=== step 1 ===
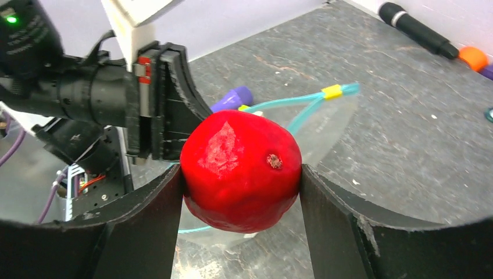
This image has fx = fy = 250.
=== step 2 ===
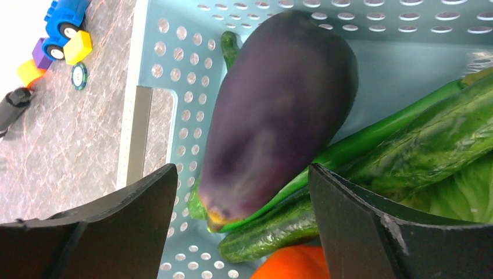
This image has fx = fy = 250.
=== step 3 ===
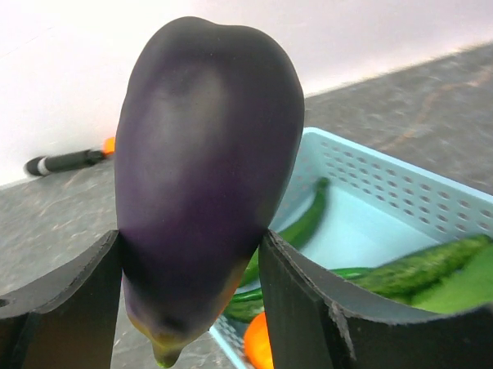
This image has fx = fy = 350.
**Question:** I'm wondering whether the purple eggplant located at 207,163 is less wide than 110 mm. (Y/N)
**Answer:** Y

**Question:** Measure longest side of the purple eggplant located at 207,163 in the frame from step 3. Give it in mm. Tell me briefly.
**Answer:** That's around 132 mm.

